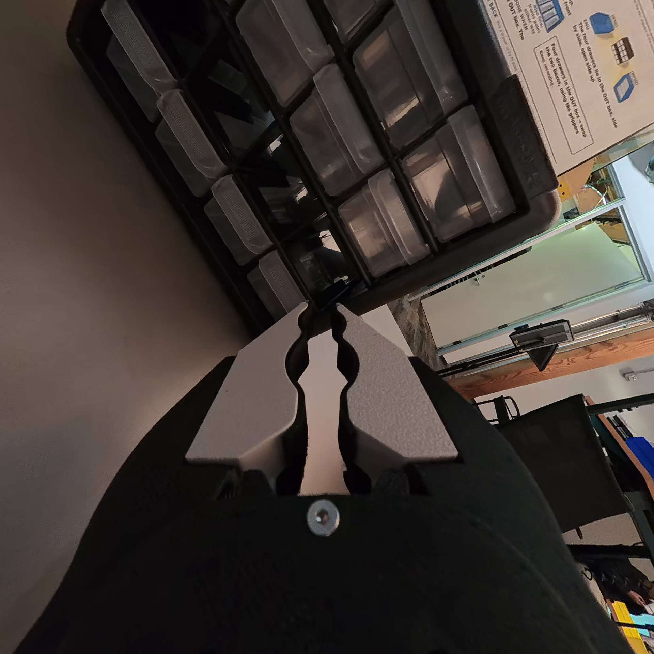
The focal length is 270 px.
The range from the camera to the surface at (70, 144) is 0.17 m.
The direct distance between the surface at (52, 447) and the surface at (430, 137) works out to 0.23 m.
The camera sees the surface at (241, 236) at a depth of 0.20 m.
The distance from the camera to the surface at (52, 447) is 0.12 m.
